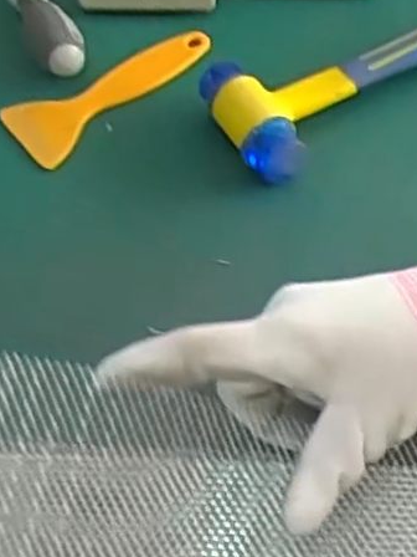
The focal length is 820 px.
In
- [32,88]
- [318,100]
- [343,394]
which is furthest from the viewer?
[32,88]

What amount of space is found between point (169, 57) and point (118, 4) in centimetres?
5.7

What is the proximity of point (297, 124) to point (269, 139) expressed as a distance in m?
0.030

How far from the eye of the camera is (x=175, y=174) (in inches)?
17.44

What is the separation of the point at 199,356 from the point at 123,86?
0.236 metres

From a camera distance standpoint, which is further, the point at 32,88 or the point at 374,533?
the point at 32,88

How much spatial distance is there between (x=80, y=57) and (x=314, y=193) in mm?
160

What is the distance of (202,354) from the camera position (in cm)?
29.8

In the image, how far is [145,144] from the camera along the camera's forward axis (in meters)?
0.454

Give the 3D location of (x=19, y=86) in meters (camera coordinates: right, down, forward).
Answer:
(-0.110, -0.111, 0.493)

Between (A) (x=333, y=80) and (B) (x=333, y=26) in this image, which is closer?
(A) (x=333, y=80)

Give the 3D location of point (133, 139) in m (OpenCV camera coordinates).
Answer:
(-0.041, -0.075, 0.457)

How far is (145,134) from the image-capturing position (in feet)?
1.503

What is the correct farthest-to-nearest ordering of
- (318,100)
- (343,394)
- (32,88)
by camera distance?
(32,88) → (318,100) → (343,394)

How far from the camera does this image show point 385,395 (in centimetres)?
29.0

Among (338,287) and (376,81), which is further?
(376,81)

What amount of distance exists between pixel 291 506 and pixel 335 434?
0.102 ft

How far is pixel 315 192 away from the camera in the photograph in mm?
429

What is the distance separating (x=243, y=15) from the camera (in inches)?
20.56

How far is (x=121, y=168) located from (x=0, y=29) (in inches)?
5.69

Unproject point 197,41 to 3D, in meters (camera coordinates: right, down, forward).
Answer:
(-0.006, -0.141, 0.499)

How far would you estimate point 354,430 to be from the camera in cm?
29.1

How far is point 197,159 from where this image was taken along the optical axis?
0.441m
